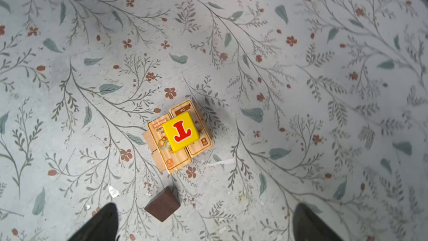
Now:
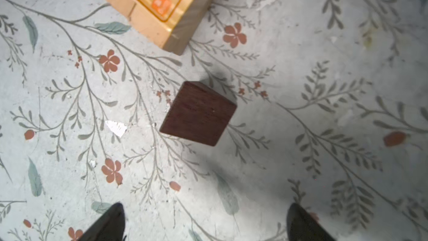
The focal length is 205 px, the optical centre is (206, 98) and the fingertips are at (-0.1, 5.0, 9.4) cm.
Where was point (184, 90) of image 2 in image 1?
[162, 195]
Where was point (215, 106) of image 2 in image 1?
[171, 204]
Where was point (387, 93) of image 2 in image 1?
[240, 224]
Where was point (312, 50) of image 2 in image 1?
[219, 194]
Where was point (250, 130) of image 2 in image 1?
[182, 220]
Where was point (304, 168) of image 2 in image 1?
out of view
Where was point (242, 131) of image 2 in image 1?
[178, 219]
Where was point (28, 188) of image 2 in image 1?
[30, 207]
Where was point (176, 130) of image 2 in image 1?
[150, 211]
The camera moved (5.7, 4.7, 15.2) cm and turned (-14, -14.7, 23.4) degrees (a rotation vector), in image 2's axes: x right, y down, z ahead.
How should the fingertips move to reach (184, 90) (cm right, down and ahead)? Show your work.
Same point in image 1: (162, 195)
Lens distortion: small
With the camera's turn undone = (162, 195) rotated by (14, 14.7, -23.4) degrees = (244, 138)
Parallax in x = 244 - 184 = 60 px
Pixels from centre = 244 - 206 = 38 px
Depth = (focal length * move right - pixels from centre * move ahead) / parallax = (205 * 5.7 - 38 * 15.2) / 60 = (1168.5 - 577.6) / 60 = 590.9 / 60 = 9.8 cm
Right of the camera = (x - centre x) * depth / focal length = (184 - 206) * 9.8 / 205 = -1.1 cm
Down from the camera = (y - centre y) * depth / focal length = (90 - 98) * 9.8 / 205 = -0.4 cm
From the fingertips = (right, down, depth) - fingertips = (-1.1, -0.4, 9.8) - (-0.1, 5.0, 9.4) = (-1.0, -5.4, 0.4) cm
Would closing now pinch that exact spot? no
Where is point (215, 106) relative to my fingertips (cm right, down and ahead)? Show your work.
Same point in image 1: (171, 204)
Lens distortion: small, but non-square pixels can throw off triangulation
Depth by eye ~ 11.7 cm
Right of the camera = (x - centre x) * depth / focal length = (215 - 206) * 11.7 / 205 = 0.5 cm
Down from the camera = (y - centre y) * depth / focal length = (106 - 98) * 11.7 / 205 = 0.5 cm
From the fingertips = (right, down, depth) - fingertips = (0.5, 0.5, 11.7) - (-0.1, 5.0, 9.4) = (0.6, -4.5, 2.3) cm
Would closing now pinch that exact spot? no
